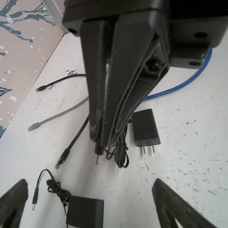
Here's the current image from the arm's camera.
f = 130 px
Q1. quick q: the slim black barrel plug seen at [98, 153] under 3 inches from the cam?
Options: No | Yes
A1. No

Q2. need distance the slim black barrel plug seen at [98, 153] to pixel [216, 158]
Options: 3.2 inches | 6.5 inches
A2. 6.5 inches

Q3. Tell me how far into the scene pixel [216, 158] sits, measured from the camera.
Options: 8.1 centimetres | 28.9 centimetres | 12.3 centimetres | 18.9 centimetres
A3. 18.9 centimetres

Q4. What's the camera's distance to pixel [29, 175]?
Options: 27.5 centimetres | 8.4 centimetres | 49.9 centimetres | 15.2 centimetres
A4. 27.5 centimetres

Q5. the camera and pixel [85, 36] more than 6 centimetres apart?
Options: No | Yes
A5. Yes

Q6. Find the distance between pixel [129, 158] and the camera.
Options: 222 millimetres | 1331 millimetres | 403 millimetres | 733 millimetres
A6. 222 millimetres

